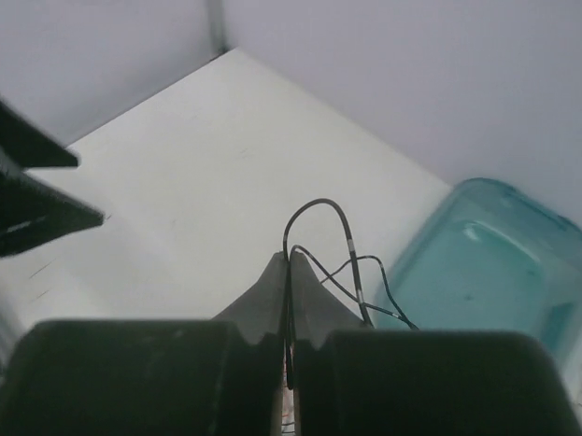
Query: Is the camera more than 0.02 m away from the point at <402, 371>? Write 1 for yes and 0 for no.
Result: 1
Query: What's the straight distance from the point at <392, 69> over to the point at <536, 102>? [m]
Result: 0.235 m
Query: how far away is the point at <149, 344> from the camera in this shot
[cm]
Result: 3.3 cm
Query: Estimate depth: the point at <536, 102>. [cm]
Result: 51.8 cm
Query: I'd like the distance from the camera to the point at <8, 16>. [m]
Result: 0.590 m
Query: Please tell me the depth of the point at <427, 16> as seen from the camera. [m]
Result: 0.548 m
